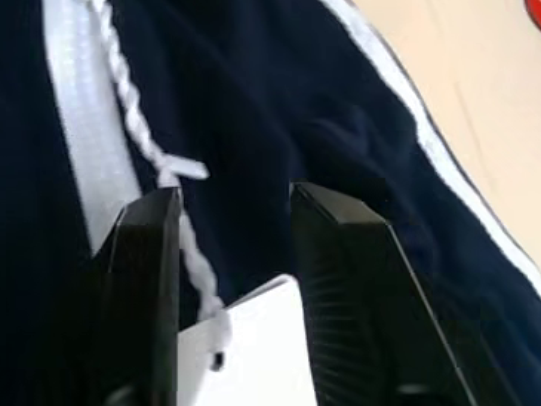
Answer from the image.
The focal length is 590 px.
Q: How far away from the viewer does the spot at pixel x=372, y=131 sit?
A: I'd say 26.5 cm.
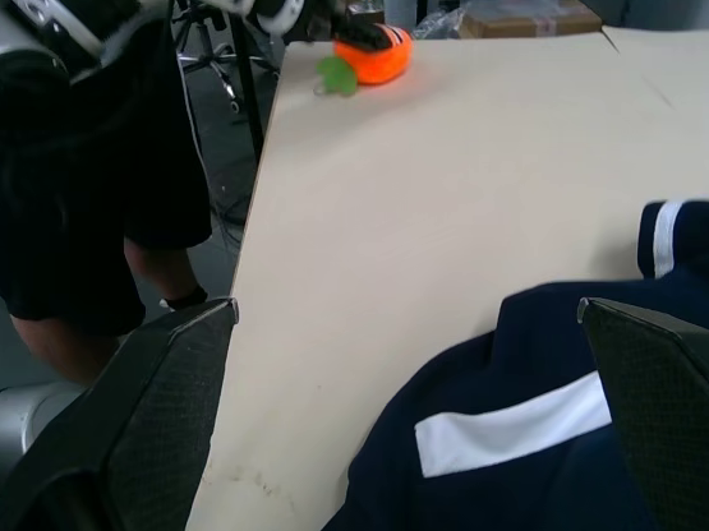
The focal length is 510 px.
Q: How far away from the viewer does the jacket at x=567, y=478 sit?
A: I'd say 19.5 cm.
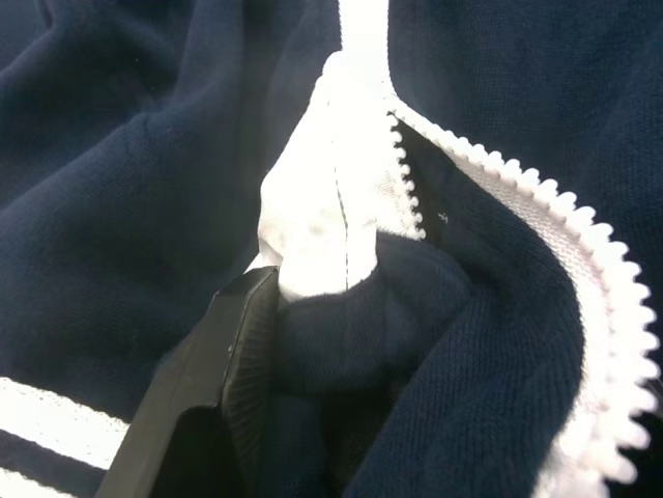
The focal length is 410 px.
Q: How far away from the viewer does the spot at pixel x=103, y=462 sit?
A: I'd say 7.6 cm.
